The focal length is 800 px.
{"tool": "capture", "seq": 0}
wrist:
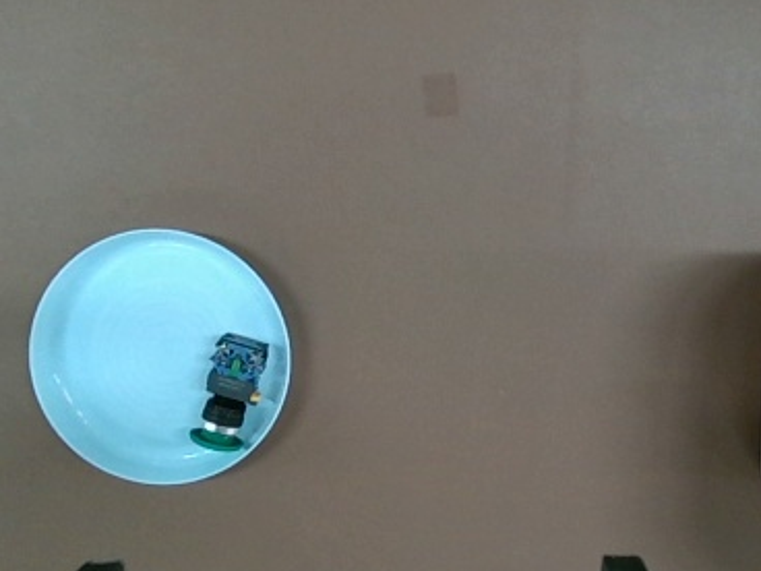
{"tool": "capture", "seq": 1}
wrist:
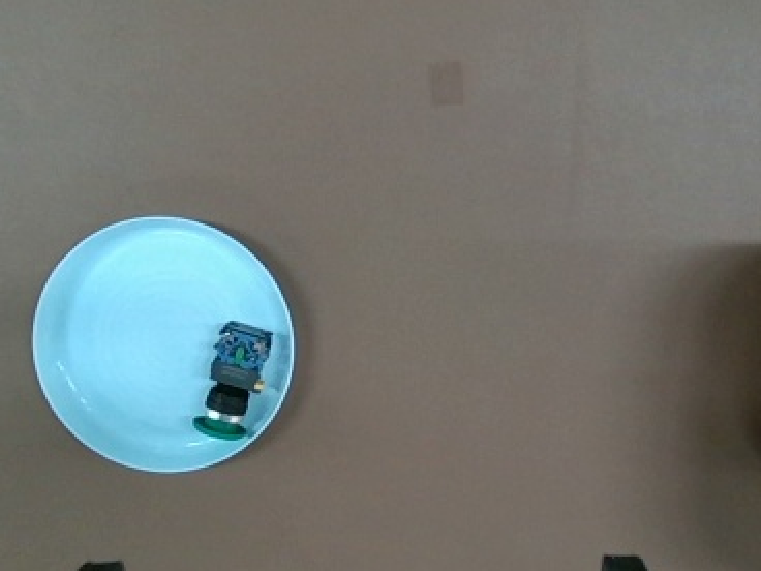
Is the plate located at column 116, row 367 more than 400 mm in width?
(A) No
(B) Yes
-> A
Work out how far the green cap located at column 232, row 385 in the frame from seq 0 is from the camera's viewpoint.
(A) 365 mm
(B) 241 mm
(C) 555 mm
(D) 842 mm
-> C
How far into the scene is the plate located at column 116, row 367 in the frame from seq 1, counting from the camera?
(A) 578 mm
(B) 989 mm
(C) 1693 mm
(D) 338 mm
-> A
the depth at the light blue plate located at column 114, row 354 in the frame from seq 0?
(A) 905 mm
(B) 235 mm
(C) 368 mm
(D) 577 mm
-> D
